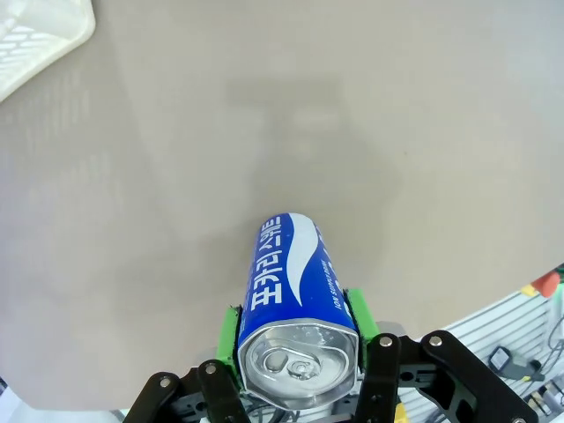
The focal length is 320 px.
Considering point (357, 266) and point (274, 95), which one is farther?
point (357, 266)

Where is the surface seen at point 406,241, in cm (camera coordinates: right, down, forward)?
(9.8, 1.1, 25.1)

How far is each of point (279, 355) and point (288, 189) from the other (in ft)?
0.47

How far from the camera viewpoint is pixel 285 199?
233 millimetres

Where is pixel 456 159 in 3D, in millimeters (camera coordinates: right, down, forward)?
(137, -56, 230)

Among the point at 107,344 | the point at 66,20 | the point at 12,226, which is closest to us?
the point at 66,20

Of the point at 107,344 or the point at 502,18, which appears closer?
the point at 502,18

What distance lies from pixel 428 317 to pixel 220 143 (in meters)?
0.24

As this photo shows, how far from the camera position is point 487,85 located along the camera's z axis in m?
0.21

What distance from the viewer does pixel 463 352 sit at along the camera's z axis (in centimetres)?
9.0

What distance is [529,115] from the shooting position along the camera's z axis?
21.9 centimetres

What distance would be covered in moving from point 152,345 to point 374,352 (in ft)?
0.80

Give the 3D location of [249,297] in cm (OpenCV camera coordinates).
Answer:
(-1.6, 3.0, 13.4)

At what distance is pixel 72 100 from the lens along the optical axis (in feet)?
0.64

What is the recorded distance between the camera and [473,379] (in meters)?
0.08

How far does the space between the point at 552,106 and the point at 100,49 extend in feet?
1.31

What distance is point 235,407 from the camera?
0.272ft

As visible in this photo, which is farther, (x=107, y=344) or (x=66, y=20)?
(x=107, y=344)

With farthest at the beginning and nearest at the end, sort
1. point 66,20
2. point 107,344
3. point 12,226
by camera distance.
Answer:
point 107,344 > point 12,226 > point 66,20

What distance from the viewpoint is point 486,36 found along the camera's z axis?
0.20m

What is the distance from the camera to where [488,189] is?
24.1 centimetres

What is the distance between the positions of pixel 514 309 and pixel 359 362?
0.48 meters

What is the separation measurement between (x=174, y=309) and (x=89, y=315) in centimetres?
9.2
